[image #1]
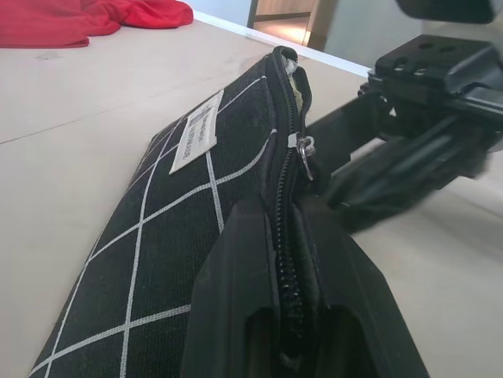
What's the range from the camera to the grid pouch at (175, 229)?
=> Approx. 124 millimetres
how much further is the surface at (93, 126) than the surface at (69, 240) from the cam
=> Approx. 102 millimetres
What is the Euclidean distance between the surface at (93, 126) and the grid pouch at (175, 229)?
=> Approx. 200 millimetres
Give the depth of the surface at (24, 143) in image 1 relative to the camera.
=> Approx. 243 millimetres
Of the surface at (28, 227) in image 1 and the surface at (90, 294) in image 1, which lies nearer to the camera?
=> The surface at (90, 294) in image 1
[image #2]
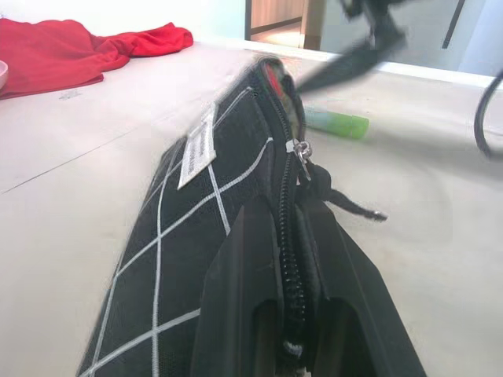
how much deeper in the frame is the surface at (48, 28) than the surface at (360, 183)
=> Approx. 238 millimetres
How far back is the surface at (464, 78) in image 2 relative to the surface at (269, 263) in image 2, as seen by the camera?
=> Approx. 454 millimetres
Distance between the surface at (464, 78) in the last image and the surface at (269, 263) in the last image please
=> Approx. 609 millimetres
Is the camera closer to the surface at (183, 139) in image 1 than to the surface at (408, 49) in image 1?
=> No
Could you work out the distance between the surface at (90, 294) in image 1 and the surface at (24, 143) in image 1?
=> Approx. 166 millimetres
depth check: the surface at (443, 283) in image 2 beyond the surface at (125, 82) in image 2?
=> No
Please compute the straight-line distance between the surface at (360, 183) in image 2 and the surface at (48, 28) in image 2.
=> Approx. 543 millimetres
